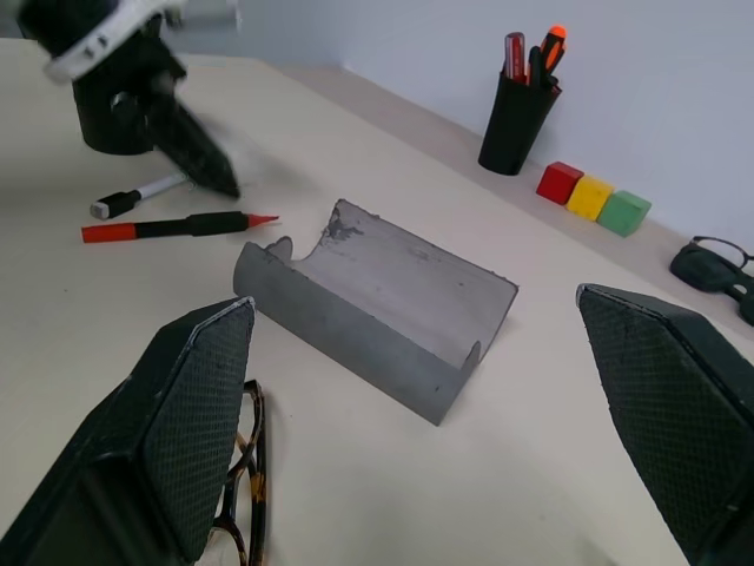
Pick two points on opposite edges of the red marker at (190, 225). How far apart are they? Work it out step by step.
Physical size ≈ 14.2 cm
Opposite edges: (83, 235), (279, 217)
Apparent size = √((279 − 83)² + (235 − 217)²) = 197 px
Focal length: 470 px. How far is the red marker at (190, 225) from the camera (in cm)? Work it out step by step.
Depth = focal length × physical size / apparent size = 470 × 14.2 / 197 = 33.9 cm
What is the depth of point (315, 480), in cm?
21.2
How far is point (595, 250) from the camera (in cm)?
50.3
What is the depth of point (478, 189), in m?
0.574
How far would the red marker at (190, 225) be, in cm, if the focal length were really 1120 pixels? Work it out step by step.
Depth = focal length × physical size / apparent size = 1120 × 14.2 / 197 = 80.7 cm
